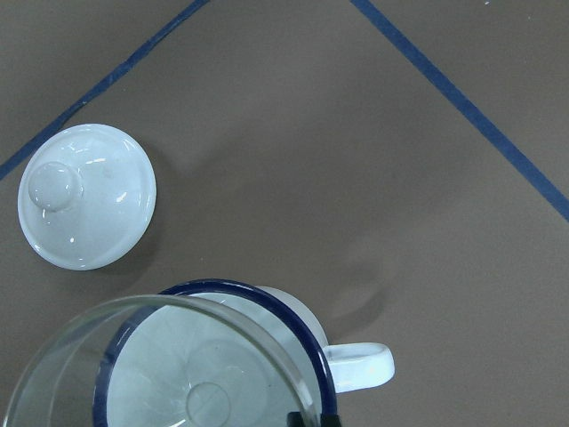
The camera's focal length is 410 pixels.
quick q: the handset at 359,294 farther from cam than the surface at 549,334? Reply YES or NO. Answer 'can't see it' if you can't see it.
can't see it

loop handle visible? Reply YES or NO.
YES

What is the Euclidean distance between the surface at 207,390 and the surface at 191,298?
1.7 inches

